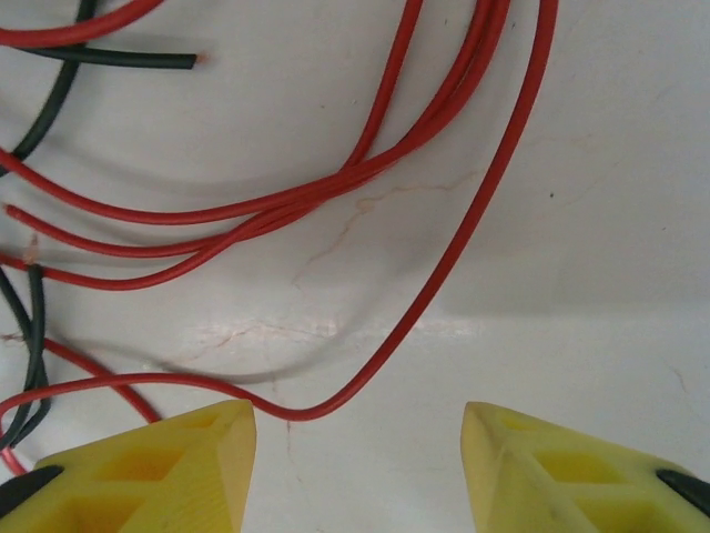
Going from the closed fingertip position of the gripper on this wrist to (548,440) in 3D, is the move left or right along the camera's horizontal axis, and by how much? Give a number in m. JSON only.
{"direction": "right", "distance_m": 0.032}

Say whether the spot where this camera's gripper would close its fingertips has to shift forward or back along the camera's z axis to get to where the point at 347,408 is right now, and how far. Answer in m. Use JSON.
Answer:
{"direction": "forward", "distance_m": 0.038}

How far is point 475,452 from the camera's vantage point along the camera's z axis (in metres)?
0.085

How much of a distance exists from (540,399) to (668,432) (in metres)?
0.037

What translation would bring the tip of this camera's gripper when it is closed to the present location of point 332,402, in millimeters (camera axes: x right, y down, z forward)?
(-7, 6, 34)

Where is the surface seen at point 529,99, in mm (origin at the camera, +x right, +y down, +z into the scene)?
(38, -36, 92)

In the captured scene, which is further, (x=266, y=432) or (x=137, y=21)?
(x=266, y=432)

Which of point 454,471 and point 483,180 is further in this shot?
point 454,471

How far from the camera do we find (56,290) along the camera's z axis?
0.427ft

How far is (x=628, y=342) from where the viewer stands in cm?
11.3

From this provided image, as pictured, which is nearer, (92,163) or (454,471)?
(92,163)

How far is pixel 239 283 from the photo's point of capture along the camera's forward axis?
0.121 meters

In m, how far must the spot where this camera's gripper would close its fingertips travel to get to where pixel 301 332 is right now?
0.038

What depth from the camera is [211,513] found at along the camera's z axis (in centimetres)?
7.0

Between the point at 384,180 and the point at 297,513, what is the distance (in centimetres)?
12.1

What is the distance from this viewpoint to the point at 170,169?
11.2cm

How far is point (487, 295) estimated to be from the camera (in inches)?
4.45

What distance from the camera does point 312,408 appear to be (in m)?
0.133

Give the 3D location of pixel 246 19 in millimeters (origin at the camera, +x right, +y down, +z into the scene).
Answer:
(-24, -55, 96)

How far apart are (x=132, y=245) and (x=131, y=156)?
0.99 inches

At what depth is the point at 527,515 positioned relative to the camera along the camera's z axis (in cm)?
6.1

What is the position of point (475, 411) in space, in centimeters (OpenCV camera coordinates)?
(2.4, 2.9, 8.7)

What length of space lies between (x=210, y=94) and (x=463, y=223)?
0.222 feet

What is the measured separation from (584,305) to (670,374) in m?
0.032

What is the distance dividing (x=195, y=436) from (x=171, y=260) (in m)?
0.061
